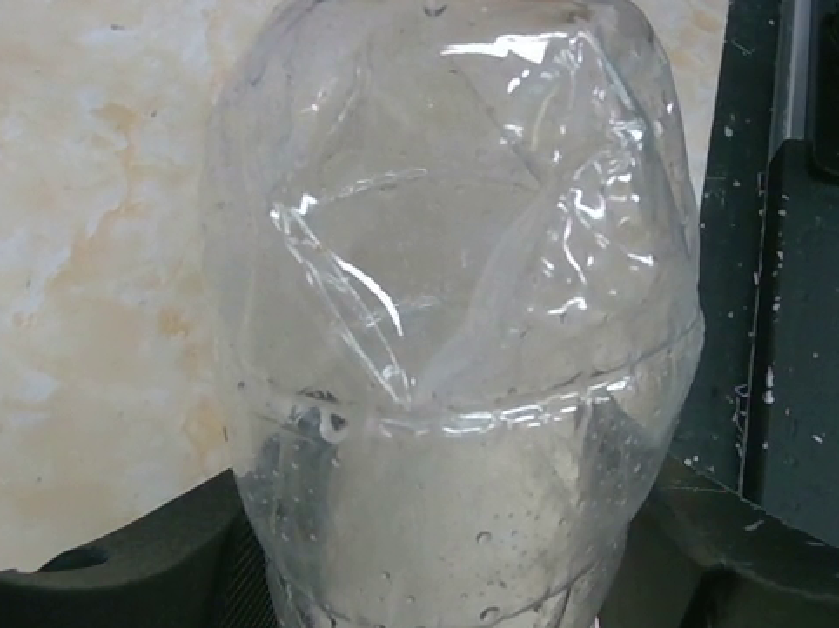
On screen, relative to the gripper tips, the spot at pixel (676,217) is higher.
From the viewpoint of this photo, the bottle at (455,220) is 2.8 inches away.
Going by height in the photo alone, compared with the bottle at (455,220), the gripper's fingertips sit lower.
